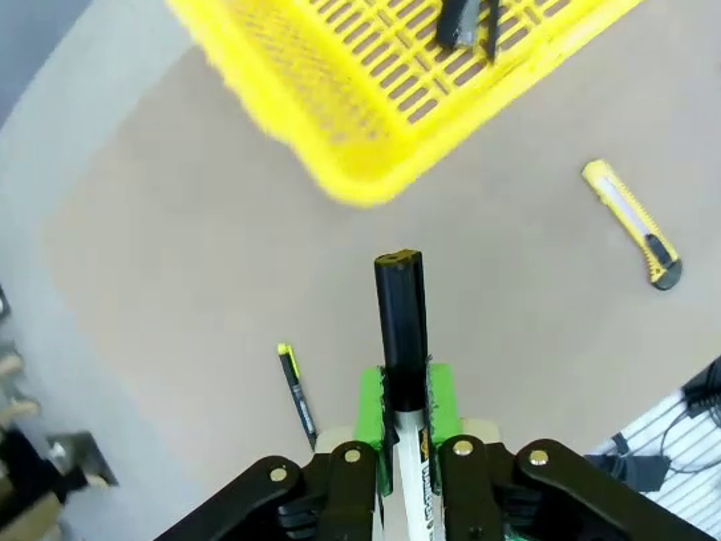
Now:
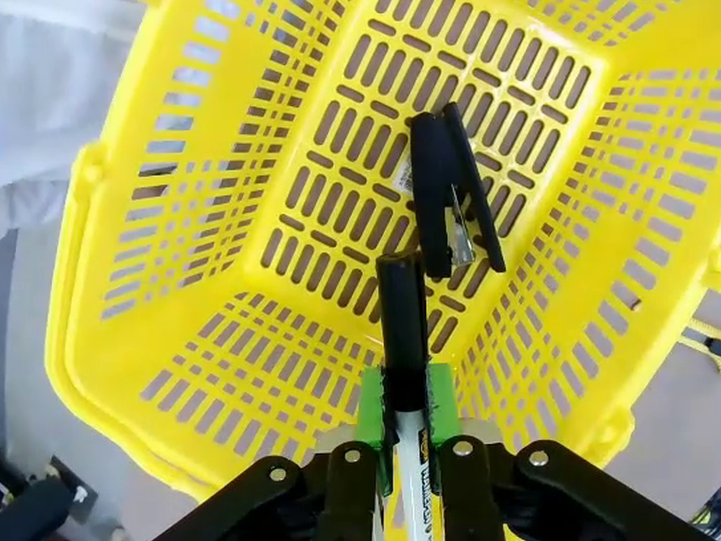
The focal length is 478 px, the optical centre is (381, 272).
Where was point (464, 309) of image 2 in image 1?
[448, 93]
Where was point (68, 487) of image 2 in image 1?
out of view
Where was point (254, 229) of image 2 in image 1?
out of view
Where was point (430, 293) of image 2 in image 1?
[429, 68]
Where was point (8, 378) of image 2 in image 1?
out of view
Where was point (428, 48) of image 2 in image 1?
out of view
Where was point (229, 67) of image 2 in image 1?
out of view
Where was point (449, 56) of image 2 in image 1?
out of view
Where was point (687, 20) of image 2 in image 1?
out of view
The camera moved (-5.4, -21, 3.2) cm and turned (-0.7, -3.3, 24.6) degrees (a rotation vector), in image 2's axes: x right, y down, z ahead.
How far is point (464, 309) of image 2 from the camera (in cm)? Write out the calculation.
Match in image 1: (448, 93)
Lens distortion: too large to triangulate
Depth ≈ 36.9 cm
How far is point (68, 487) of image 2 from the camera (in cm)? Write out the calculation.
Match in image 1: out of view, so can't triangulate
Depth ≈ 178.6 cm
